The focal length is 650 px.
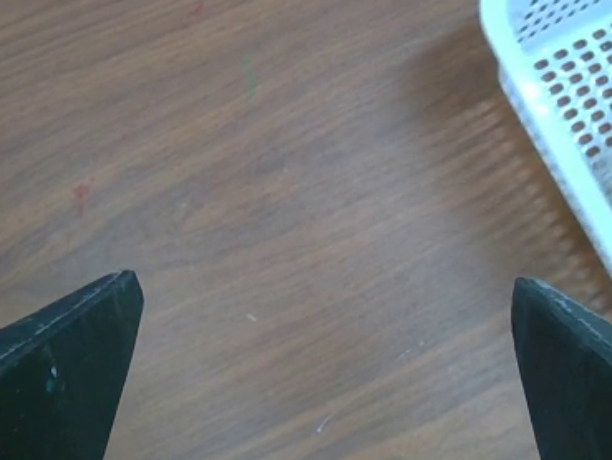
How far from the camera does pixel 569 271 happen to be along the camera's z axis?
0.406 metres

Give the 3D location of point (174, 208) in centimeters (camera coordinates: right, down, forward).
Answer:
(-7.9, -1.4, 40.2)

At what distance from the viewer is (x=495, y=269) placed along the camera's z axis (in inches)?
15.94

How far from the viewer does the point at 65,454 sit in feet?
0.384

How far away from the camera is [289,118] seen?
0.408 m

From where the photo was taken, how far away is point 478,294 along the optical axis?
1.325 ft

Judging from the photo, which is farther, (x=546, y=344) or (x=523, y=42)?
(x=523, y=42)

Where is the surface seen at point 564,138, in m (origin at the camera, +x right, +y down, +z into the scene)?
(0.127, -0.044, 0.304)

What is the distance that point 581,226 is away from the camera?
1.340 ft

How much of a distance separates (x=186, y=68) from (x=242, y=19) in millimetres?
49

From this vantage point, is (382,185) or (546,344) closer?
(546,344)

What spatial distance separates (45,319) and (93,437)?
0.093 feet

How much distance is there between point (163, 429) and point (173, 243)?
0.108 m

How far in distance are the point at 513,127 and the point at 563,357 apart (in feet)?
1.072

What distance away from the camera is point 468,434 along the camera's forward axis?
398 millimetres

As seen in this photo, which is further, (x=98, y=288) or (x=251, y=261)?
(x=251, y=261)

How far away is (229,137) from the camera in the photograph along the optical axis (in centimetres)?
40.6

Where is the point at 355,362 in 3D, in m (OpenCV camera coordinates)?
(0.031, 0.080, 0.399)

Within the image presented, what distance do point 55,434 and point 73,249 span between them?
0.991 feet

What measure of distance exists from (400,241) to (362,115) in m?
0.084

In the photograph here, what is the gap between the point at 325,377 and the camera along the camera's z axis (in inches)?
15.65
